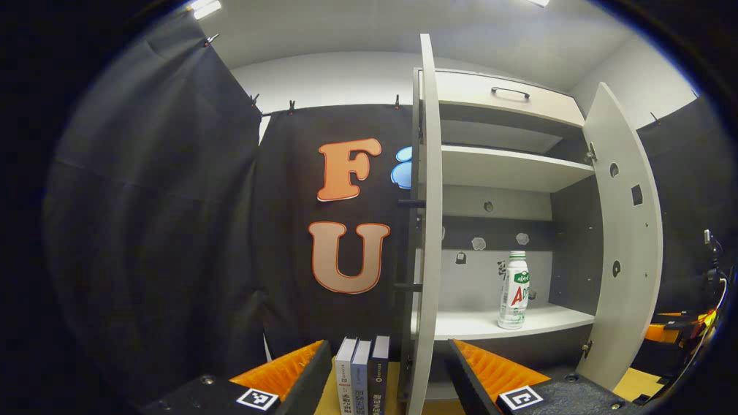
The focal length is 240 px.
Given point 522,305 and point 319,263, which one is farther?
point 319,263

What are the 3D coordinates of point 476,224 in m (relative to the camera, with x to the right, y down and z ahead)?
(0.347, 0.058, 0.697)

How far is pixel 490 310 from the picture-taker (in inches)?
22.15

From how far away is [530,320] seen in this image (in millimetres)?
413

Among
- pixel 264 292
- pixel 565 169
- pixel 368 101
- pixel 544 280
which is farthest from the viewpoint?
pixel 368 101

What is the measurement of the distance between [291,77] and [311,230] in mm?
1168

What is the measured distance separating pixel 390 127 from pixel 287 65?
104.4cm

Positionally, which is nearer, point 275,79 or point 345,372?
point 345,372

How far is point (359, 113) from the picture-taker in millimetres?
1071

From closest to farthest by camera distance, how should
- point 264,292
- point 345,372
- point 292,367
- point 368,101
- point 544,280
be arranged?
point 292,367 → point 345,372 → point 544,280 → point 264,292 → point 368,101

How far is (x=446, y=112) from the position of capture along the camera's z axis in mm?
576

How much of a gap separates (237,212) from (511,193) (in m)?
1.005

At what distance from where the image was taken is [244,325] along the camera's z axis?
0.677m

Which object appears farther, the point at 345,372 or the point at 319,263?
the point at 319,263

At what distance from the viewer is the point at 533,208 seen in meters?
0.672

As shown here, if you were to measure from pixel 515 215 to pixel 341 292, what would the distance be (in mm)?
719

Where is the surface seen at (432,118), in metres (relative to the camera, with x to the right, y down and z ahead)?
(0.066, -0.111, 0.231)

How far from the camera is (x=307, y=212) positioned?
941 millimetres

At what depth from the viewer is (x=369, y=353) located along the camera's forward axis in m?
0.433

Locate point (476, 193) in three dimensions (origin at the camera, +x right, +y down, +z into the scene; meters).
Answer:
(0.356, -0.061, 0.726)

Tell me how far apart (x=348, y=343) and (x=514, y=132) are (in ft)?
2.759

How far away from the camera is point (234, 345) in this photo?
0.597 meters

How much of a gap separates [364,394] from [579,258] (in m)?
0.703
